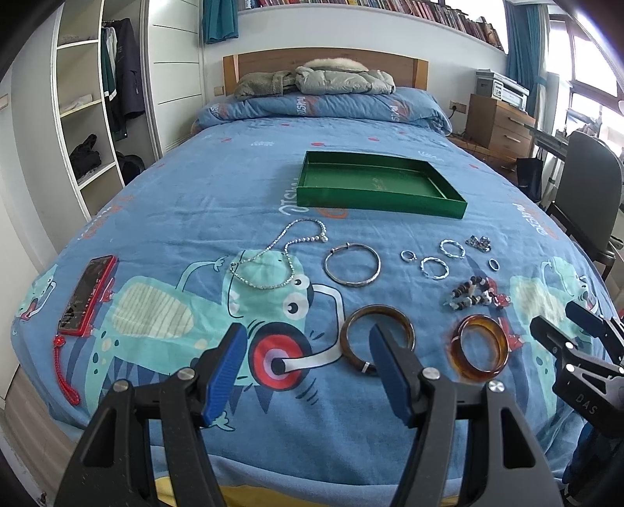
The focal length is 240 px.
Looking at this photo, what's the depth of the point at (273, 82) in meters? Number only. 1.079
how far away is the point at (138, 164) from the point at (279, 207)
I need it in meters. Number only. 1.403
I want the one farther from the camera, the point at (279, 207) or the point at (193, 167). point at (193, 167)
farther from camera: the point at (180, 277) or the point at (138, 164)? point at (138, 164)
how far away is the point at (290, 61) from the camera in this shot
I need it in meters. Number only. 1.295
